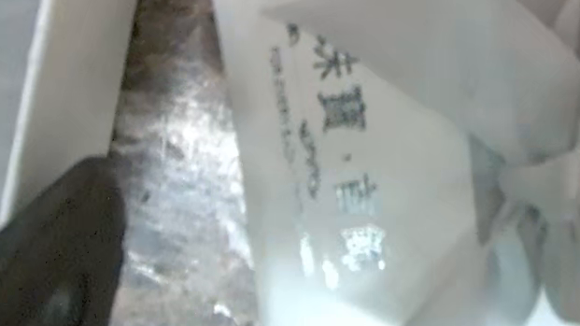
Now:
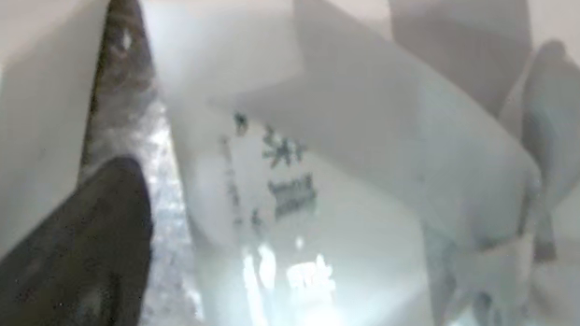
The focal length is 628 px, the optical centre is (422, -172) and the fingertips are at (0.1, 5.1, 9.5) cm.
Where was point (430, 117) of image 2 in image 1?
[483, 28]
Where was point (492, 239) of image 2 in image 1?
[543, 152]
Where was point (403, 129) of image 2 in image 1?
[456, 40]
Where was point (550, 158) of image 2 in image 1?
out of view
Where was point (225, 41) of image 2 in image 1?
out of view
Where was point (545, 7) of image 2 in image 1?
out of view
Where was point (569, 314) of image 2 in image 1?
out of view
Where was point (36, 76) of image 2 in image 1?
out of view
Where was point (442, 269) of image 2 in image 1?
[489, 184]
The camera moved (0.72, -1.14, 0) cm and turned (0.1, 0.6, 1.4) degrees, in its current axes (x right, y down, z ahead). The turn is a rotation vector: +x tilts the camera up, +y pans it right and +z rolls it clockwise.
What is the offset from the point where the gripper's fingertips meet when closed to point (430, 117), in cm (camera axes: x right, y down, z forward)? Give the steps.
In image 1: (483, 28)
Lens distortion: small
Corrected for the turn = (483, 28) rotated by (-0.1, -0.6, -1.4) degrees = (481, 28)
Shift in y = 28 - 117 = -89 px
Pixels from centre = 28 - (-172) = 200 px
Depth = (focal length * move down - pixels from centre * move ahead) / shift = (628 * (-1.14) - 200 * 0) / (-89) = (-715.92 - 0) / (-89) = -715.92 / (-89) = 8.0 cm
Right of the camera ≈ 0.1 cm
Down from the camera ≈ 3.5 cm
Offset = (right, down, depth) - fingertips = (0.1, 3.5, 8.0) - (0.1, 5.1, 9.5) = (0.0, -1.6, -1.5) cm
Would closing now pinch that exact spot? no
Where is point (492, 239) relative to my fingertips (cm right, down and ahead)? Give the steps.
In image 1: (543, 152)
Lens distortion: small
Corrected for the turn = (543, 152) rotated by (-0.1, -0.6, -1.4) degrees = (544, 150)
Shift in y = 150 - 239 = -89 px
Pixels from centre = 150 - (-172) = 322 px
Depth = (focal length * move down - pixels from centre * move ahead) / shift = (628 * (-1.14) - 322 * 0) / (-89) = (-715.92 - 0) / (-89) = -715.92 / (-89) = 8.0 cm
Right of the camera ≈ 0.9 cm
Down from the camera ≈ 4.9 cm
Offset = (right, down, depth) - fingertips = (0.9, 4.9, 8.0) - (0.1, 5.1, 9.5) = (0.8, -0.2, -1.5) cm
Would closing now pinch that exact spot? yes
